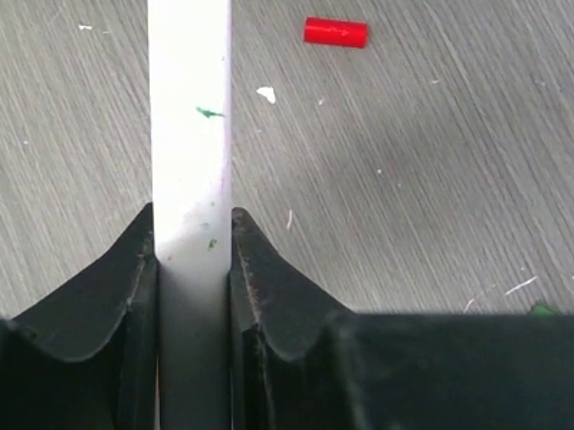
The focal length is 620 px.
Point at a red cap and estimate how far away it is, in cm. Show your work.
Location: (328, 32)
Opposite edges: (304, 29), (367, 36)
Apparent span = sqrt((367 - 304)**2 + (36 - 29)**2) = 63 px
Actual span ~ 3.1 cm
Depth = focal length * actual span / apparent span = 620 * 3.1 / 63 = 30.5 cm
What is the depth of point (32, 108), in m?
0.346
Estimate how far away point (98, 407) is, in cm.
5.3
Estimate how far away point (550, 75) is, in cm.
29.3
